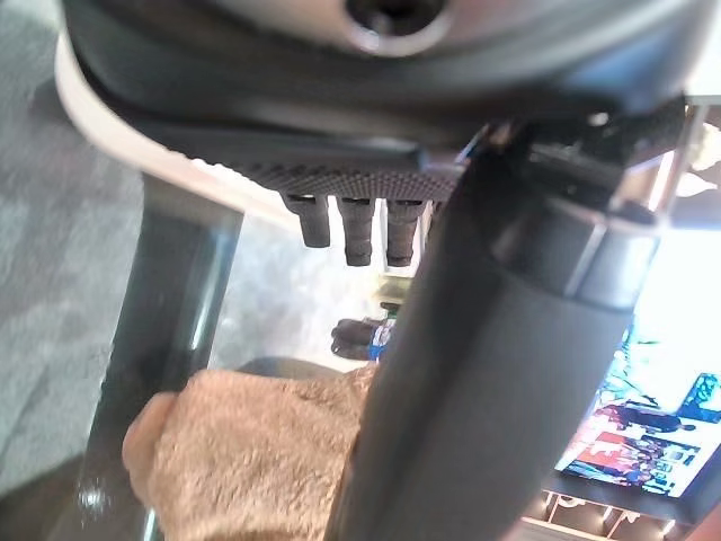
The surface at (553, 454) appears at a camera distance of 7.0 cm.
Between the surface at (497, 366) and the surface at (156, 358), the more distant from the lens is the surface at (156, 358).
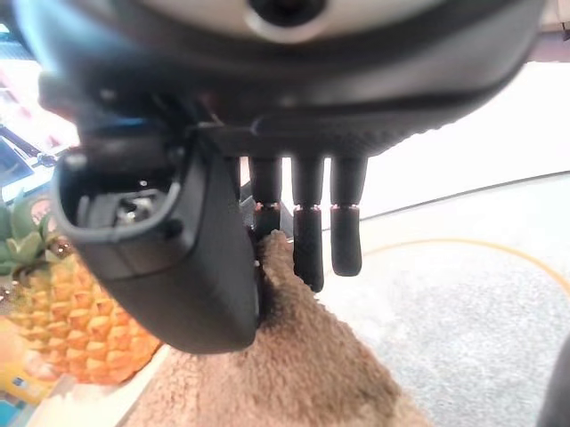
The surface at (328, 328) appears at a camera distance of 10.0 cm.
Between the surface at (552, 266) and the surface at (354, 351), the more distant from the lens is the surface at (552, 266).
